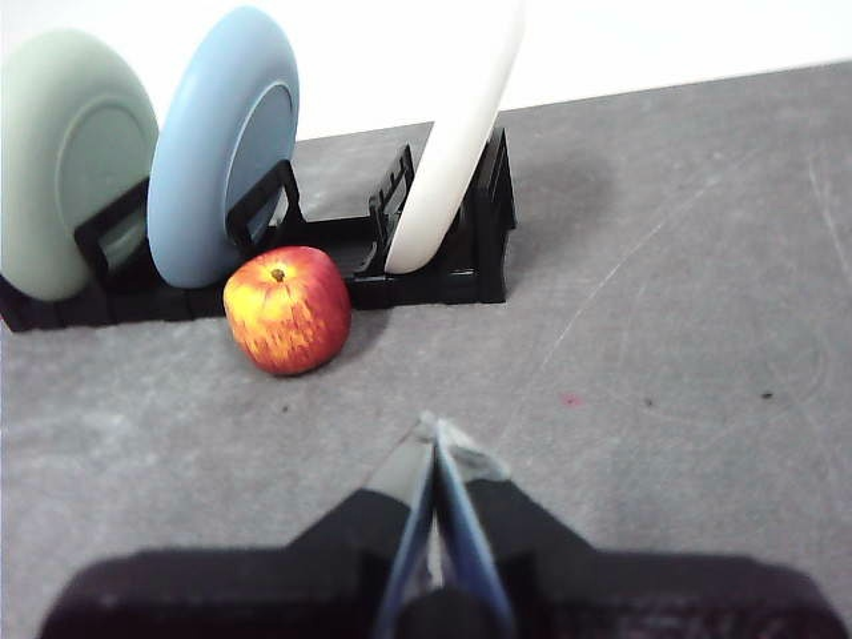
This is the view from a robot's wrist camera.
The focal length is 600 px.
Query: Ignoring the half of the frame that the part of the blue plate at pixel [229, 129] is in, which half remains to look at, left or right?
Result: right
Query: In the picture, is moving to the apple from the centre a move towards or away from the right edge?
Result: away from
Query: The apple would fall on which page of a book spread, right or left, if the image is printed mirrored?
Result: right
